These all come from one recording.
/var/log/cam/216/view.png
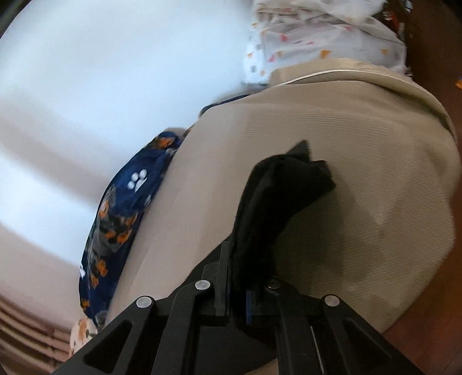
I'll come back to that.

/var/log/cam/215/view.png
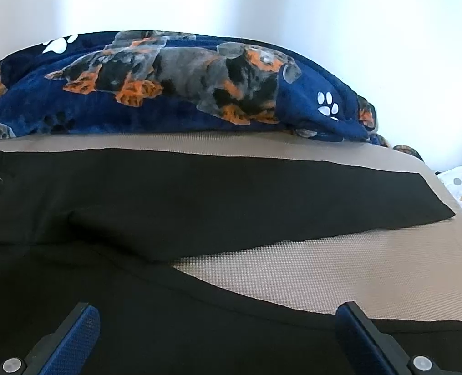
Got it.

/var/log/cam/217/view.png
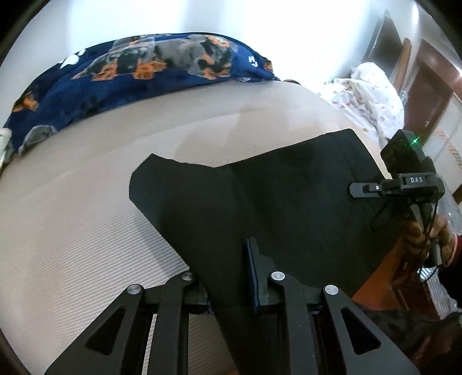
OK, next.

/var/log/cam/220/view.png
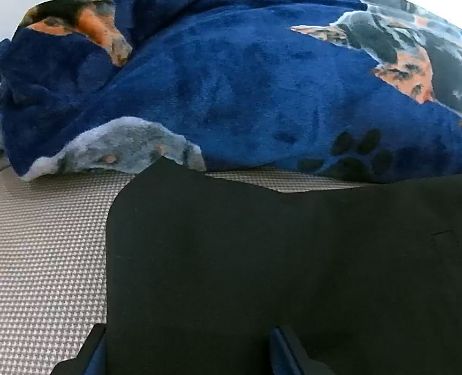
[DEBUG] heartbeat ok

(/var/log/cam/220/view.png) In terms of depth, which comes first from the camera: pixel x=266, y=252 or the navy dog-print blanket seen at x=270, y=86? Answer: The closer one is pixel x=266, y=252.
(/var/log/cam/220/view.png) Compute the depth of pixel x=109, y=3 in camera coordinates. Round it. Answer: Pixel x=109, y=3 sits about 0.23 m away.
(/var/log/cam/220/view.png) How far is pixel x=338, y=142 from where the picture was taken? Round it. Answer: It's roughly 0.22 m from the lens.
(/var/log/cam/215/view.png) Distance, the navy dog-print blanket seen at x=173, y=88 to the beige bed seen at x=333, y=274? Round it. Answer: They're about 0.35 m apart.
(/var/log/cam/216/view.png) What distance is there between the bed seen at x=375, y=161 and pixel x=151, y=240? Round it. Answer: ~0.49 m
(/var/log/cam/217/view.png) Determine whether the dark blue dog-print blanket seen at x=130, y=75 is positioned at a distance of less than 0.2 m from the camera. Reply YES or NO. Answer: NO
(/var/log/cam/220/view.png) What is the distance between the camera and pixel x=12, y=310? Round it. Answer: Approximately 0.13 m.
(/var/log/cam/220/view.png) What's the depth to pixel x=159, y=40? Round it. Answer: Looks like 0.23 m.
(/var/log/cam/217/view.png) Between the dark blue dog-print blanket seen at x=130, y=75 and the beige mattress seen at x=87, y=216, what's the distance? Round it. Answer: approx 0.32 m
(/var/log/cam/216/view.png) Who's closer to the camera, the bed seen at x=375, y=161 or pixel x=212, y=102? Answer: The bed seen at x=375, y=161, it seems.
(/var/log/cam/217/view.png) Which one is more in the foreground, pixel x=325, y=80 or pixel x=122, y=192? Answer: Pixel x=122, y=192, by the look of it.
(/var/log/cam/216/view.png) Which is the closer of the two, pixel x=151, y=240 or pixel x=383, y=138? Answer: I'd say pixel x=383, y=138.
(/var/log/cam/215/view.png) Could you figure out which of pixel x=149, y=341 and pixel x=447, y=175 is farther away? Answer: Pixel x=447, y=175 is more distant.
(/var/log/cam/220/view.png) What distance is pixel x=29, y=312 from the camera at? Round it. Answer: 0.13 m.
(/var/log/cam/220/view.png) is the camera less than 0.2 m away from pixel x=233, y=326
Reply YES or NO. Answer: YES
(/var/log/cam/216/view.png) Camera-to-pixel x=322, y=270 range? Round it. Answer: Around 0.14 m.
